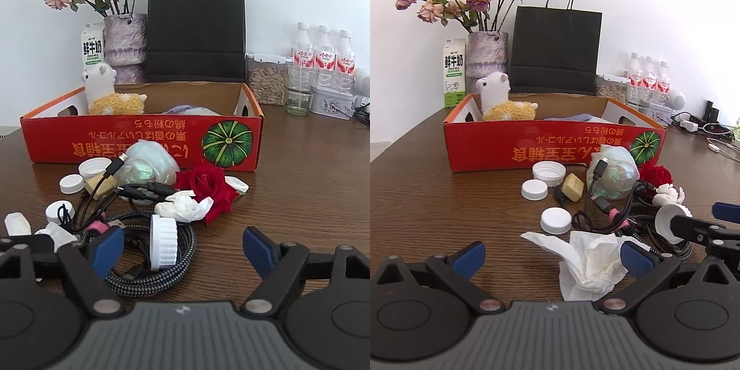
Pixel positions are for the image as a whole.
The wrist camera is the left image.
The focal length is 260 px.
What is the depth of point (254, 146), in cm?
29.2
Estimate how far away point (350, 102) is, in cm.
51.2
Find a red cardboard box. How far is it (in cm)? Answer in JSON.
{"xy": [51, 144], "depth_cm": 32.3}
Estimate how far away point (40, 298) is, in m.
0.05
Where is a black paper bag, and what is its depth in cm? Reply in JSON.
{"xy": [195, 29], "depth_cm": 57.2}
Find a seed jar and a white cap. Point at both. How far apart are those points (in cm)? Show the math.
Seed jar: at (267, 78), depth ≈ 58.0 cm
White cap: at (164, 243), depth ≈ 16.2 cm
Offset across the image ≈ 34.4 cm
Depth offset = 58.0 - 16.2 = 41.8 cm
Total distance = √(offset across the image² + depth offset²) = √(34.4² + 41.8²) = 54.1 cm
